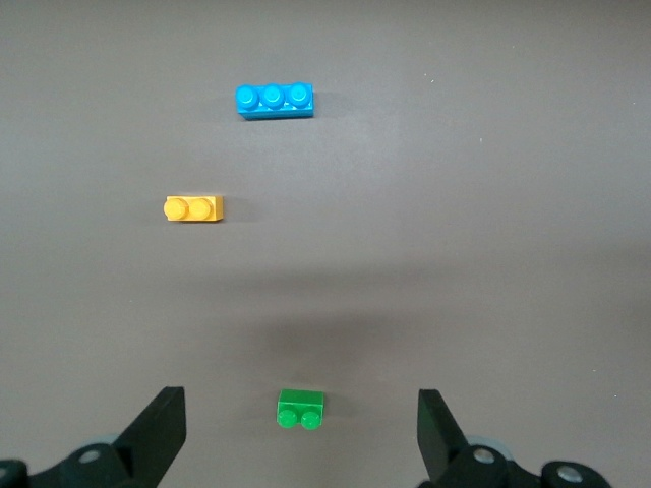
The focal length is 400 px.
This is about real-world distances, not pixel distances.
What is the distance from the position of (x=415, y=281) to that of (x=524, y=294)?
0.16 m

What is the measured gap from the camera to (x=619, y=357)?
0.58 metres

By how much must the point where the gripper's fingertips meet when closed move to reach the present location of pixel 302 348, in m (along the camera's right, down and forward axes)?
(-0.028, 0.083, 0.409)

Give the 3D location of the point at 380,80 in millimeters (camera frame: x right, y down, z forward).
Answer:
(69, -223, 522)

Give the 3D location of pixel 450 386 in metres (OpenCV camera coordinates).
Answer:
(0.181, 0.206, 0.585)

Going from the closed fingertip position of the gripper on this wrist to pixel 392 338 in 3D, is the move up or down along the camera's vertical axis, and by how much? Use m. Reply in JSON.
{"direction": "down", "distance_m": 0.068}

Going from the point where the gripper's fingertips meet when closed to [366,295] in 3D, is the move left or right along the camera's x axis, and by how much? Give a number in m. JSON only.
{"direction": "right", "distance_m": 0.064}

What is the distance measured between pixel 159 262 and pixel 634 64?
699mm

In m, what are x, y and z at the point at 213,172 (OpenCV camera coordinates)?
(-0.157, -0.104, 0.536)

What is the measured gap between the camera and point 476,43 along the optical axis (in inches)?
20.32

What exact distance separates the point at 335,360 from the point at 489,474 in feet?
1.61

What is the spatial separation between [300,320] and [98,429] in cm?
35.1

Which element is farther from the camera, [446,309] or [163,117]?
[446,309]

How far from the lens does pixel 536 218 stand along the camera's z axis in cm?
55.1

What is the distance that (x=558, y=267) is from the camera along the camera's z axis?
56.1 cm

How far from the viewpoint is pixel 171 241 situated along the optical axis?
549 millimetres

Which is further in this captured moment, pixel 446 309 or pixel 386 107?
pixel 446 309

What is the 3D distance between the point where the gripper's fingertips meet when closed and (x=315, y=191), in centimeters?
40.3

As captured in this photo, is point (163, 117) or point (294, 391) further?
point (294, 391)

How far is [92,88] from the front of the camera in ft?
1.70

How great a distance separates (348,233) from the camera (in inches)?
21.67

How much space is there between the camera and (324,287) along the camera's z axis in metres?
0.56

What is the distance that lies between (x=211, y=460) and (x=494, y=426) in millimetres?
436

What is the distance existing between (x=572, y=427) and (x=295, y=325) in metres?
0.45

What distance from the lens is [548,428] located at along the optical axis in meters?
0.60
